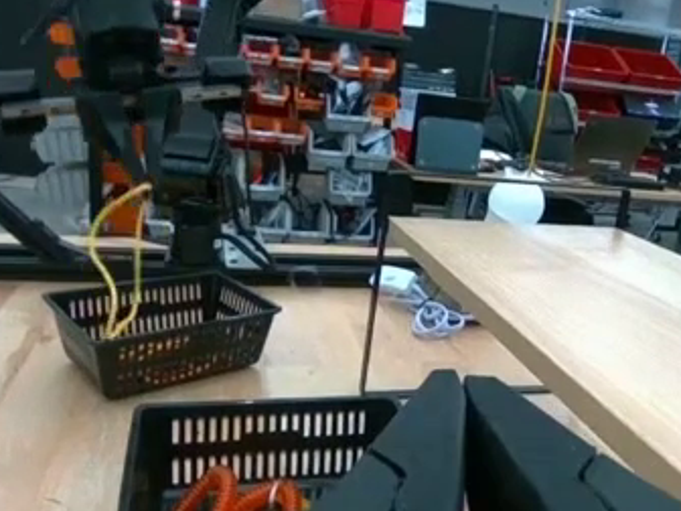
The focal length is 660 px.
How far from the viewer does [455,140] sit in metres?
2.26

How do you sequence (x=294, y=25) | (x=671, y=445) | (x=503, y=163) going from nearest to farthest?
(x=671, y=445), (x=294, y=25), (x=503, y=163)

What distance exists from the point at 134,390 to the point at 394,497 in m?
0.46

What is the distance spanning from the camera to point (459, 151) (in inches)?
89.47

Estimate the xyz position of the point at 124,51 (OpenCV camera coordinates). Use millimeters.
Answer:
(-150, -143, 481)

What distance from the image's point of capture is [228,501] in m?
0.34

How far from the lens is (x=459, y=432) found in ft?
0.26

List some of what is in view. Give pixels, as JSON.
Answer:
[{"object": "band", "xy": [114, 262]}]

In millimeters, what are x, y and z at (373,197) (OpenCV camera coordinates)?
(124, -202, 2332)

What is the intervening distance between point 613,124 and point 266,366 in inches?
96.49

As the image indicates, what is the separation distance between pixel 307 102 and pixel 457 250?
75.63 inches

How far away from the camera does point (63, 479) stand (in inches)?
15.40

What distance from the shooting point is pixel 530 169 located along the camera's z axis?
8.139ft

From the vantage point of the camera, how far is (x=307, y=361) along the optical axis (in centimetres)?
56.7

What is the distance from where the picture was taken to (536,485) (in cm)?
6.4

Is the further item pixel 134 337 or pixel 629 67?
pixel 629 67

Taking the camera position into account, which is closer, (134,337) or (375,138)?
(134,337)

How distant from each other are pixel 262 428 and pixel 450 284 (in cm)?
14.1
